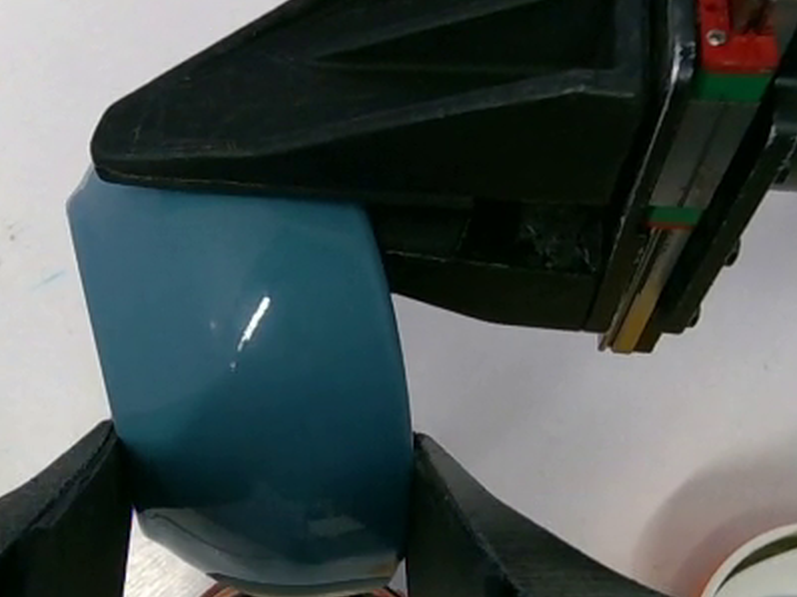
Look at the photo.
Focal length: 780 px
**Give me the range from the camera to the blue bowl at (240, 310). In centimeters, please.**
about 11.9 cm

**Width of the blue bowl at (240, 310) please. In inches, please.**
about 1.9 in

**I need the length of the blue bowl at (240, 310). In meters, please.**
about 0.073 m

